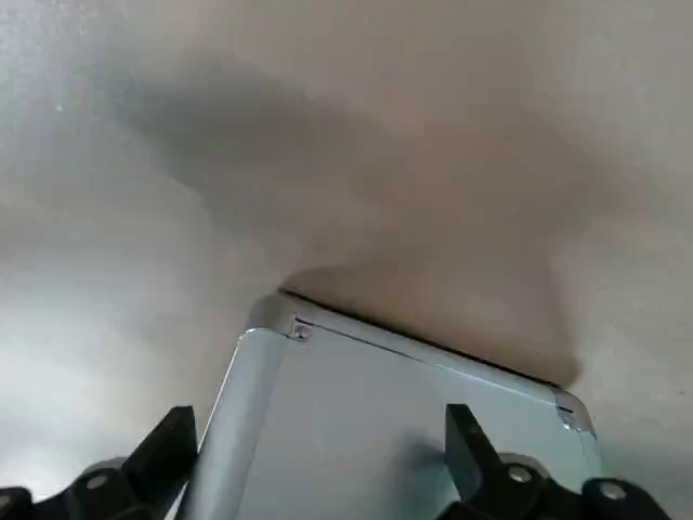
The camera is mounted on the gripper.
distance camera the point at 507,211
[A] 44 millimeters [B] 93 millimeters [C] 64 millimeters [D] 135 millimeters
D
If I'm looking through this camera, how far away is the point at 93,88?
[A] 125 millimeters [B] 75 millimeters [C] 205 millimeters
A
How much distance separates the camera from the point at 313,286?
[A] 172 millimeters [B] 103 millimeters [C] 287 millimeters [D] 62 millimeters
A
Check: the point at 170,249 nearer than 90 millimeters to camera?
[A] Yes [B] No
B
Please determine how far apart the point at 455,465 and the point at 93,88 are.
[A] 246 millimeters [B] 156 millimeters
B
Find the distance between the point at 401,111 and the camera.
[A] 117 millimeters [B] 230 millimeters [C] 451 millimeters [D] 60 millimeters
A
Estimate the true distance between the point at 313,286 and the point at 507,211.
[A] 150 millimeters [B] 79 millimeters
B
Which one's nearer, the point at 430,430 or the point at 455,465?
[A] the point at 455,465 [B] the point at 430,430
A
